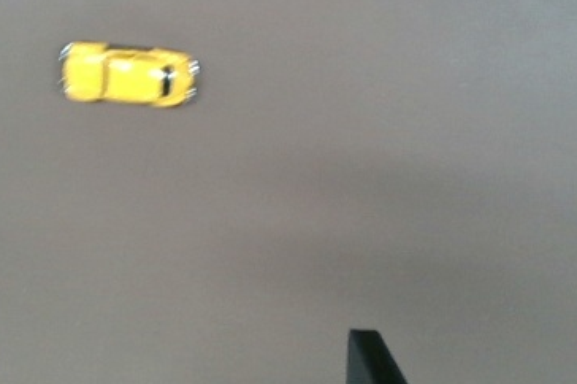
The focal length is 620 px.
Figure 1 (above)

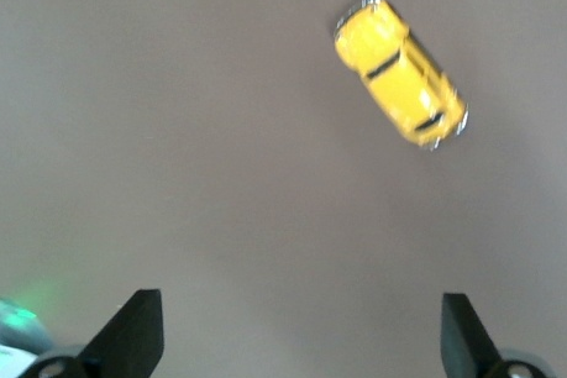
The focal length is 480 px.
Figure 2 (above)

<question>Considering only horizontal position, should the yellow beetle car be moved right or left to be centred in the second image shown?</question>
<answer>left</answer>
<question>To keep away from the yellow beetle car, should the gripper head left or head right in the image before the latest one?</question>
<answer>right</answer>
